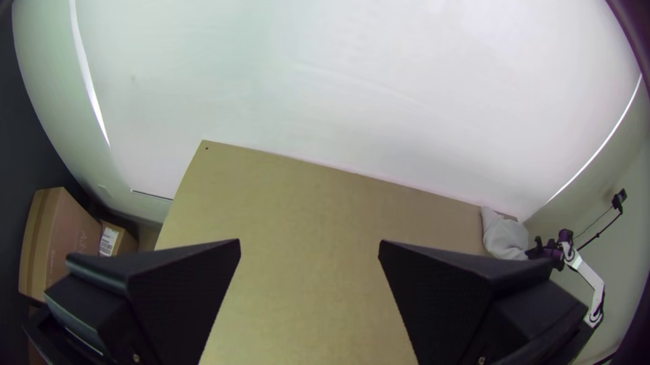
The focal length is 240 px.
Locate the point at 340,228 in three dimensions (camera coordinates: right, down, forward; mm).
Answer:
(67, 95, 504)

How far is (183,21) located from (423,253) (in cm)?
50.3

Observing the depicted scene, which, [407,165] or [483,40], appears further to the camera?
[407,165]

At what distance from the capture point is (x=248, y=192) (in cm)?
50.0

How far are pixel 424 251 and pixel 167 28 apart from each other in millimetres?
530

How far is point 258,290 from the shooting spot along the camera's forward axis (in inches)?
15.23

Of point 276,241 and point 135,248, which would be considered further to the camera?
point 135,248

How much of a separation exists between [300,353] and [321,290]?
0.429 feet

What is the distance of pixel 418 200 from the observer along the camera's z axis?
2.008 ft

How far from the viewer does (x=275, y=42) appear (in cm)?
36.9

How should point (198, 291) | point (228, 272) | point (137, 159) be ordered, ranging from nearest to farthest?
point (198, 291) → point (228, 272) → point (137, 159)

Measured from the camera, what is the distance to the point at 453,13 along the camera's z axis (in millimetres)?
273

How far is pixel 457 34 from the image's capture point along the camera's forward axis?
0.306m

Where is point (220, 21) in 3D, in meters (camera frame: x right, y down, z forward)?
(-0.164, -0.301, 0.326)

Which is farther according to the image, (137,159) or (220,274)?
(137,159)

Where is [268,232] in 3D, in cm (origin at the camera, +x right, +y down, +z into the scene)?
(-8.4, 9.6, 45.9)

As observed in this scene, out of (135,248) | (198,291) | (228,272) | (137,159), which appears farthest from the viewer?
(135,248)

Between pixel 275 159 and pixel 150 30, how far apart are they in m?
0.438

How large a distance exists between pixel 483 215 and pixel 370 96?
0.607m

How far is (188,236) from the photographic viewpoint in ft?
1.341

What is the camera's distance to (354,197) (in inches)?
22.21

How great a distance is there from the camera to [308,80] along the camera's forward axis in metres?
0.430

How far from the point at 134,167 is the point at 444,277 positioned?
933 mm
